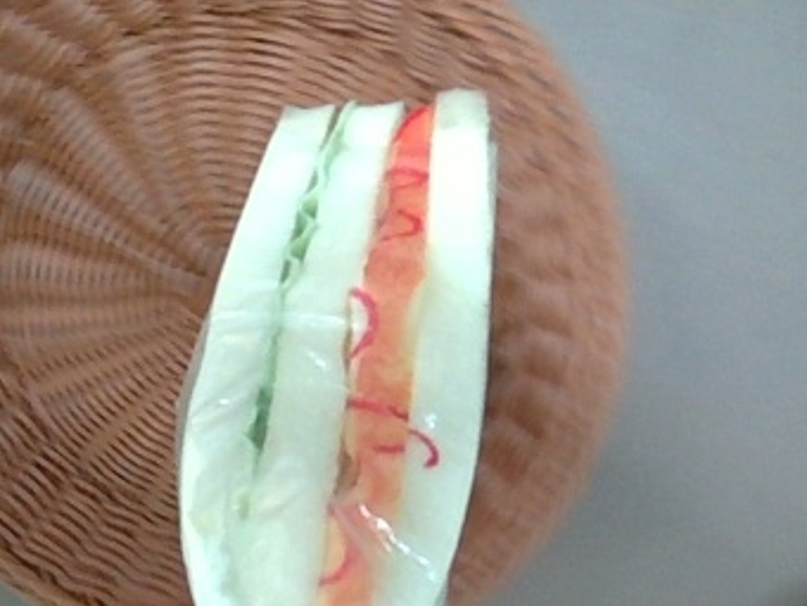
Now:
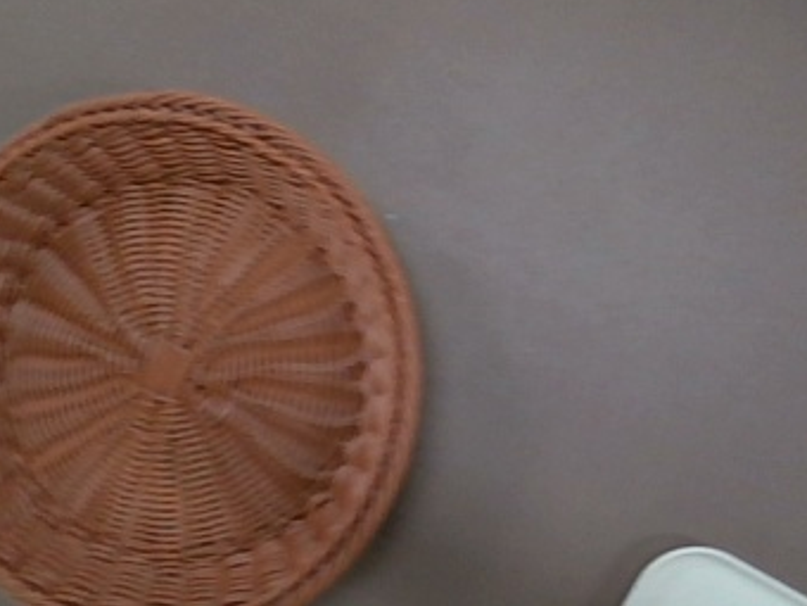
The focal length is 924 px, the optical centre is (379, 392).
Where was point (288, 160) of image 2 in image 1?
[481, 34]
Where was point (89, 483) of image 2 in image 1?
[108, 428]
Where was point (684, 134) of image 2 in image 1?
out of view
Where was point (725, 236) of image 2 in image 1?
out of view
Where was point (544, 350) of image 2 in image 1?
[750, 338]
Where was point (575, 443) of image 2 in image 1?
[762, 460]
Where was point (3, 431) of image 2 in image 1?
out of view
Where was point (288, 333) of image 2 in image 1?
hidden
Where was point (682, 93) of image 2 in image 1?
out of view
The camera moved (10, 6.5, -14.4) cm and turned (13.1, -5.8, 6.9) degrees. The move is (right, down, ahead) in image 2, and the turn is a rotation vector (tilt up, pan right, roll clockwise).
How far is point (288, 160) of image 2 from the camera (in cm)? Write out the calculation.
Match in image 1: (481, 34)
Lens distortion: small
Without the rotation = (481, 34) rotated by (-13.1, 5.8, -6.9) degrees = (538, 243)
Shift in x = 538 − 288 = 250 px
Pixels from centre = 538 − 379 = 159 px
Depth = (focal length × move right − pixels from centre × move ahead) ÷ shift = (924 × 10 − 159 × (-14.4)) ÷ 250 = (9240 − (-2289.6)) ÷ 250 = 11529.6 ÷ 250 = 46.1 cm
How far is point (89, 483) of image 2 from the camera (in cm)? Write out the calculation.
Match in image 1: (108, 428)
Lens distortion: small
Without the rotation = (108, 428) rotated by (-13.1, 5.8, -6.9) degrees = (218, 669)
Shift in y = 669 − 483 = 186 px
Pixels from centre = 669 − 392 = 277 px
Depth = (focal length × move down − pixels from centre × move ahead) ÷ shift = (924 × 6.5 − 277 × (-14.4)) ÷ 186 = (6006 − (-3988.8)) ÷ 186 = 9994.8 ÷ 186 = 53.7 cm
